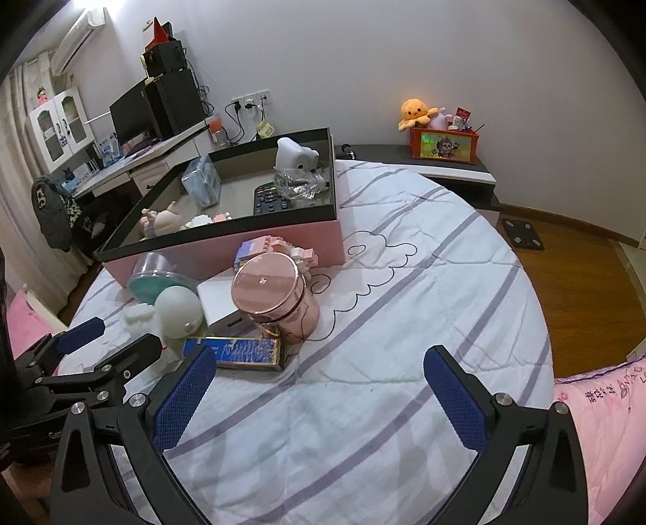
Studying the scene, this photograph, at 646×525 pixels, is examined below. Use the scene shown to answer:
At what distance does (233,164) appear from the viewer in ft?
1.195

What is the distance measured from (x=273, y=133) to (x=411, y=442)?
1.486 meters

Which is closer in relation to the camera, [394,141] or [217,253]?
[217,253]

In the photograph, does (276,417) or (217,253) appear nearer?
(276,417)

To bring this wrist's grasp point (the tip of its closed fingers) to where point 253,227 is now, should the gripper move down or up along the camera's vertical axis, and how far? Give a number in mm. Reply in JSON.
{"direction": "up", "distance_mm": 75}

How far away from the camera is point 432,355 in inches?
3.88

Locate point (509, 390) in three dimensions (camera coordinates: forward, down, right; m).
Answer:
(0.111, 0.073, 0.122)

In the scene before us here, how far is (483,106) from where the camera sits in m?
0.845

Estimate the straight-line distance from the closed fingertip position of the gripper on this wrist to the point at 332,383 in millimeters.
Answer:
34

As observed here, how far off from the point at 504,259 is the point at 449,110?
123.6 cm

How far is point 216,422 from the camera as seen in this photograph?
0.134 metres

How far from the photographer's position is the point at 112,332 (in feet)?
0.649

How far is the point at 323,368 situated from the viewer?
15.2 centimetres

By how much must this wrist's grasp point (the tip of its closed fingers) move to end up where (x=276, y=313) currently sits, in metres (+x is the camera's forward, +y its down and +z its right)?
(0.008, -0.016, -0.024)

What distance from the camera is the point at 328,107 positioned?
3.580 ft

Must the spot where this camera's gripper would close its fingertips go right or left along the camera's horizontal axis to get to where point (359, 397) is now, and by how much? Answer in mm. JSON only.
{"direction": "right", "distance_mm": 23}

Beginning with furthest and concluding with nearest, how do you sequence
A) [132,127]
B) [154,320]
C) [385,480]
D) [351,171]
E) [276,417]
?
[132,127] > [351,171] > [154,320] > [276,417] > [385,480]

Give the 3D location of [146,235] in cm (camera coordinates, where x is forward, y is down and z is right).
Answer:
(27.5, -5.6, -23.1)

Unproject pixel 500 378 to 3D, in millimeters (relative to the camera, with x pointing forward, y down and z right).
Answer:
(119, 65, 118)

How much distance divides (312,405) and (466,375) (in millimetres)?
94

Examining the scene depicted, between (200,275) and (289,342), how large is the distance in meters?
0.119

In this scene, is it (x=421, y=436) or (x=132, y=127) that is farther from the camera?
(x=132, y=127)

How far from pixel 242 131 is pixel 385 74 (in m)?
0.876

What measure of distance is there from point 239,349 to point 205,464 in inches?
3.39

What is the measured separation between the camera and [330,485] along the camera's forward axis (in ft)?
0.330

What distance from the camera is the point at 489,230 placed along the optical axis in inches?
8.32

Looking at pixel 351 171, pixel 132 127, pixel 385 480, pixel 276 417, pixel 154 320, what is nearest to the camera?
pixel 385 480
